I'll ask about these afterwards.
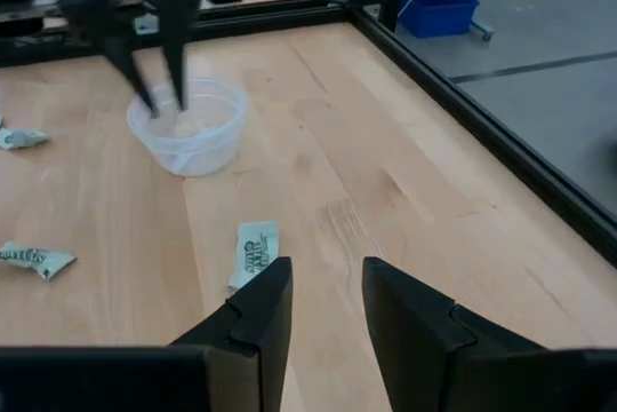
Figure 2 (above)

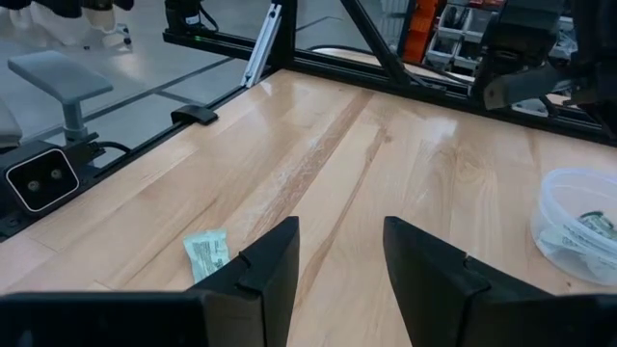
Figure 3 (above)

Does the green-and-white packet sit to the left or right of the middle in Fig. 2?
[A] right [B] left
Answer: B
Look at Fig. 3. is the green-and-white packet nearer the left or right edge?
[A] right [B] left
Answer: B
